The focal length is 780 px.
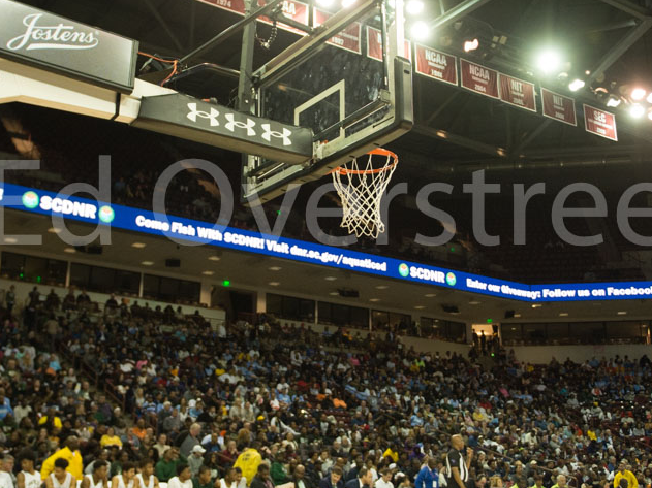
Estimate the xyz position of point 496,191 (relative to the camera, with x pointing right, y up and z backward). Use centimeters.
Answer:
(692, 217, -3178)

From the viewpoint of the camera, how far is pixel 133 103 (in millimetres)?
5856

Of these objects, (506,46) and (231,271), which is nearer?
(506,46)

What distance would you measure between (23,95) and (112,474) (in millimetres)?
7833

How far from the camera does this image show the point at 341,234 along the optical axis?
994 inches

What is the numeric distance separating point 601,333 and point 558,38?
19693 millimetres

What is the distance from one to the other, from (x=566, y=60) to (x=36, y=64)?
1391cm

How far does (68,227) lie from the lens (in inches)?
808

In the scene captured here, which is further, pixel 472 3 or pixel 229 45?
pixel 229 45

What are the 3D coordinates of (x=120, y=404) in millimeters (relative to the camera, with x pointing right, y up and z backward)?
(-4422, -3446, -16694)

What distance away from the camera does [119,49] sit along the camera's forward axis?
576 centimetres

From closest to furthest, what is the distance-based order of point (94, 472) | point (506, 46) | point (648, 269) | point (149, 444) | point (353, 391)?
1. point (94, 472)
2. point (149, 444)
3. point (506, 46)
4. point (353, 391)
5. point (648, 269)

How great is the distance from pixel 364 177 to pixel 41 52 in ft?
18.0

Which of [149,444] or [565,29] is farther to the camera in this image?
[565,29]

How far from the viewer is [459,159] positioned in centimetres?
2736

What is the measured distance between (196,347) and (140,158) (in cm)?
770

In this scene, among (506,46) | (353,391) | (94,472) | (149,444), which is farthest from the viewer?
(353,391)

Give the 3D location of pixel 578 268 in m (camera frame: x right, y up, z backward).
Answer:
(9.82, -0.93, -30.81)

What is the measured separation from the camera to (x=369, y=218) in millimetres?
10810

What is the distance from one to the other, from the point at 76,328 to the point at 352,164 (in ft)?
38.7

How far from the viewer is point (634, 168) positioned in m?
31.0

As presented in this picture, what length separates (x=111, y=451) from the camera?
1219 cm

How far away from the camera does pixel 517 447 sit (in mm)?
21510
